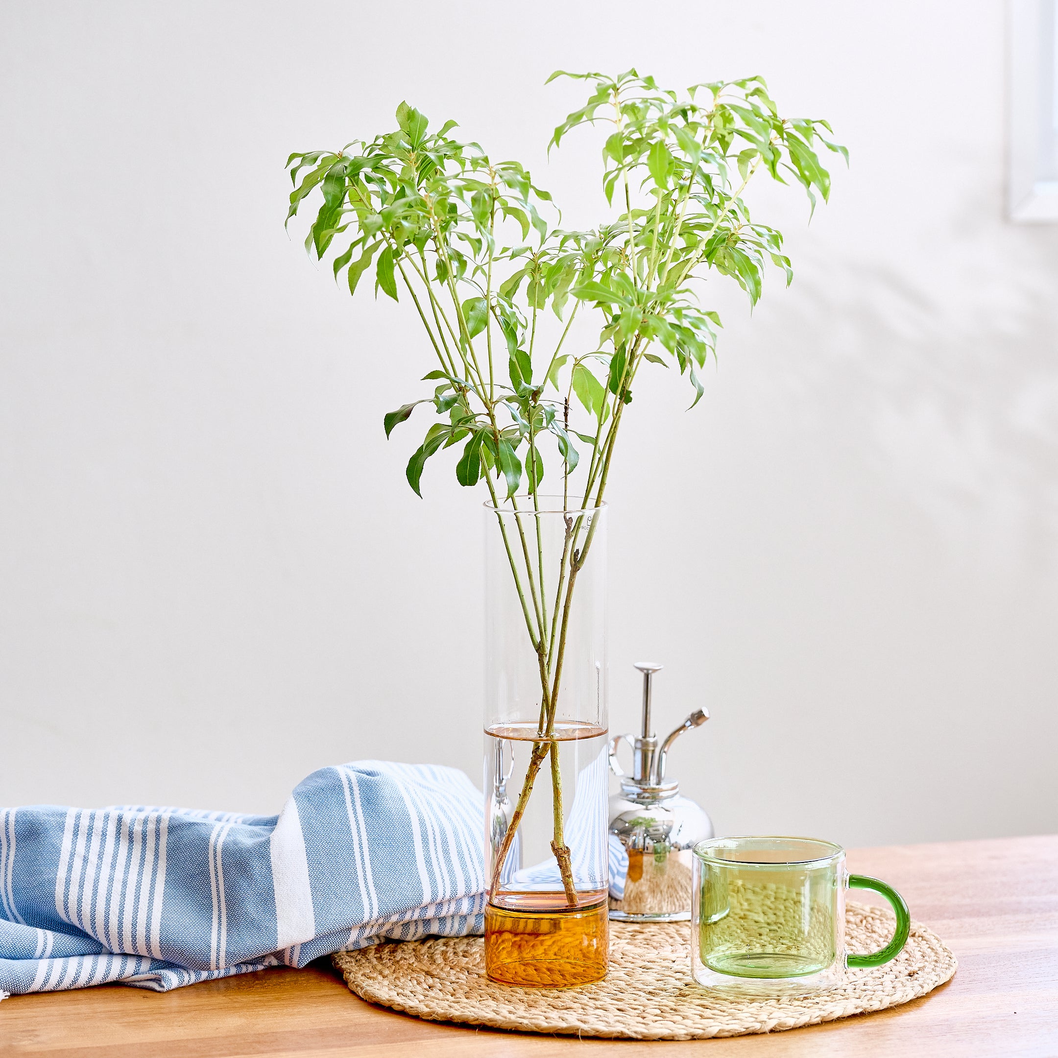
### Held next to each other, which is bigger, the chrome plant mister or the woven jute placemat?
The woven jute placemat.

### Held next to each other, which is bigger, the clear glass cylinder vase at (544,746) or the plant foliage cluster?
The plant foliage cluster.

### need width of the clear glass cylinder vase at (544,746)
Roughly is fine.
Roughly 7 cm.

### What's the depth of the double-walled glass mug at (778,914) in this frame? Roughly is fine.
Roughly 101 cm.

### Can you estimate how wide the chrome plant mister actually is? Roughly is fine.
Roughly 6 cm.

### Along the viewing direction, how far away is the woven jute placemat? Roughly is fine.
Roughly 103 cm.

